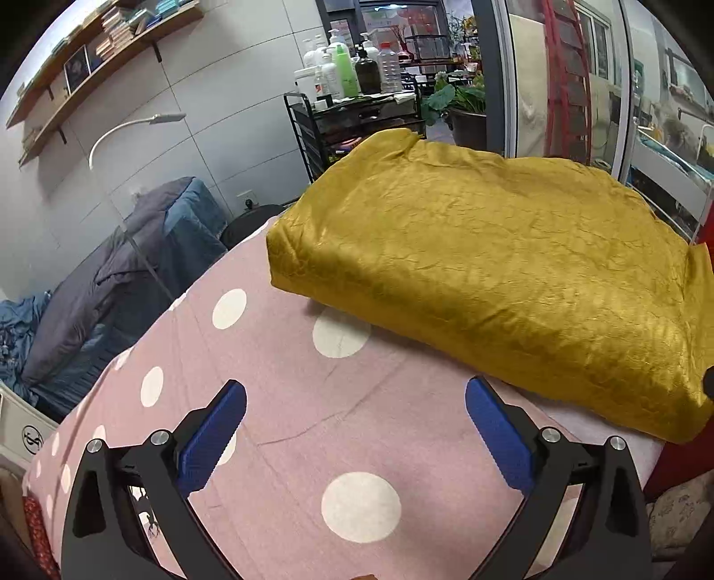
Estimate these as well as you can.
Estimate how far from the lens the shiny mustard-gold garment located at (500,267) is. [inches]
Estimated at 5.9 in.
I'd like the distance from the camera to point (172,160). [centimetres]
Looks like 98.4 cm.
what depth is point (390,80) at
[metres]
Its depth is about 0.625 m.
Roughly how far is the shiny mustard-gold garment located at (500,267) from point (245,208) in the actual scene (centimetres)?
It's about 140.8 cm.
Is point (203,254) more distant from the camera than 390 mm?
yes
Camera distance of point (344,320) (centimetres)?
Close to 28.5 cm.
